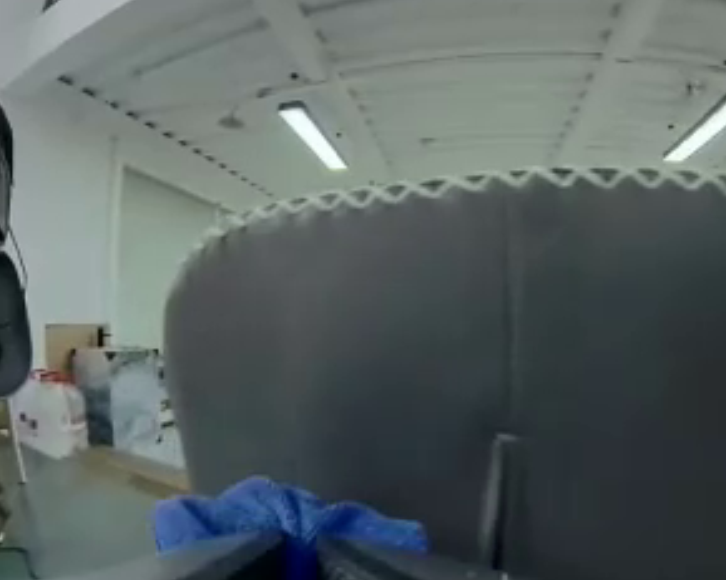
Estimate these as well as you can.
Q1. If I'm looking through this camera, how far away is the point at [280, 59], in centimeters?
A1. 249 centimetres

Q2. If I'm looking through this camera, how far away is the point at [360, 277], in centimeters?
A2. 13 centimetres

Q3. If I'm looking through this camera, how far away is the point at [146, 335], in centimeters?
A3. 342 centimetres

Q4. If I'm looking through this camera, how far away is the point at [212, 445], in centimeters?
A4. 16 centimetres

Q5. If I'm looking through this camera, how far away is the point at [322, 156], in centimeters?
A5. 341 centimetres

